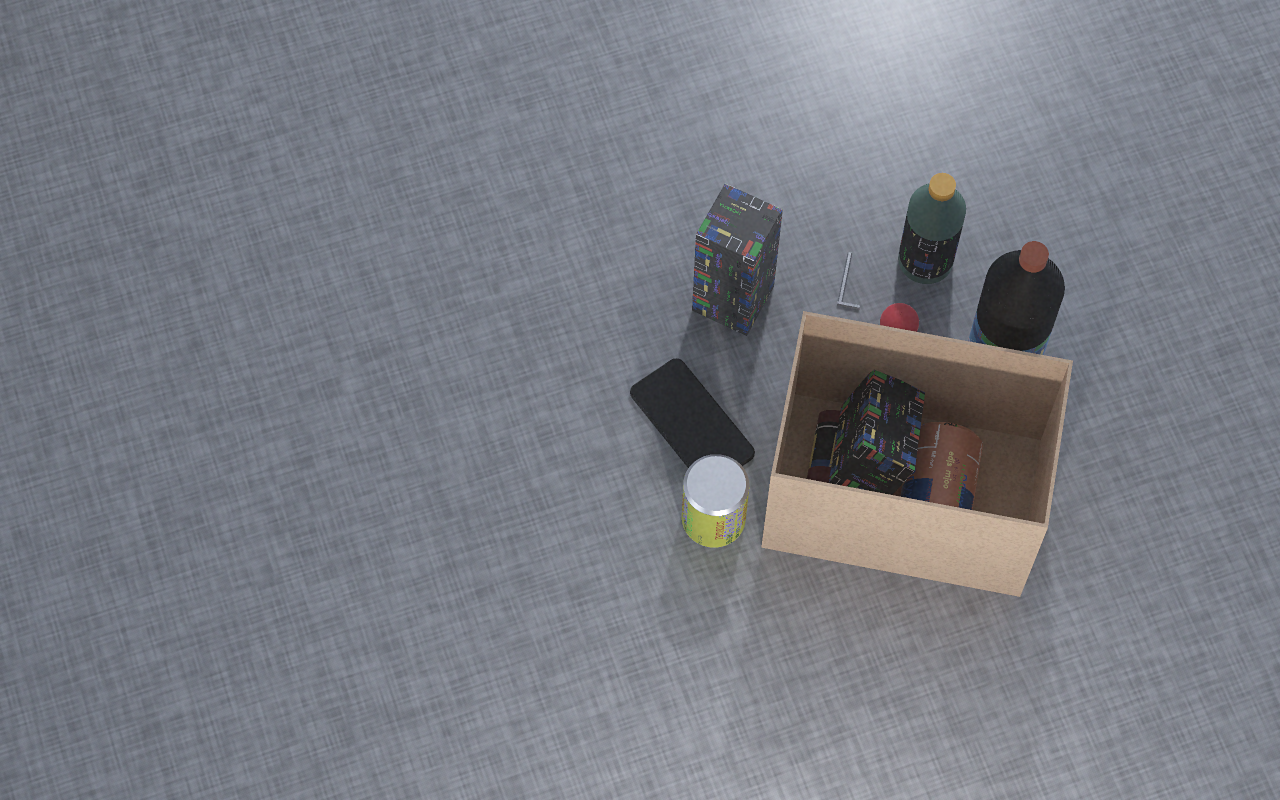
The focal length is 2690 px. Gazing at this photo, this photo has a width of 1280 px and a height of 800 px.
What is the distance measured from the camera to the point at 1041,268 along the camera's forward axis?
2.90m

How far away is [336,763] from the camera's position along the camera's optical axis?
2.98 meters

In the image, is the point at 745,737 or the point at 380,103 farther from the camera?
the point at 380,103

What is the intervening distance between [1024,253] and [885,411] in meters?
0.25

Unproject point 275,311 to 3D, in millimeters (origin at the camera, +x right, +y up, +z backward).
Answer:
(-435, 106, -3206)

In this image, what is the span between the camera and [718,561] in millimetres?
3081

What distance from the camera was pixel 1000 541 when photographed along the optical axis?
2926 millimetres

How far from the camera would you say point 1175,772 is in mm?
2984

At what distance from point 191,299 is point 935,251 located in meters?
0.89

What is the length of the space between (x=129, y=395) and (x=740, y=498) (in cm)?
74.1

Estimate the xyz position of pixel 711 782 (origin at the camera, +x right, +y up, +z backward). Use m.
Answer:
(0.079, -0.424, -2.977)

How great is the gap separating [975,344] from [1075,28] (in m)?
0.61

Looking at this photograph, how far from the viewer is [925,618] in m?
3.06

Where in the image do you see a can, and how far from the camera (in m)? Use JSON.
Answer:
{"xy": [715, 500], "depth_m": 2.993}

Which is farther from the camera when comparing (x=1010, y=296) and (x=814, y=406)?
(x=814, y=406)

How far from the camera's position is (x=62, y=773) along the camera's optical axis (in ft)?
9.77

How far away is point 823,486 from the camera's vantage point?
113.57 inches
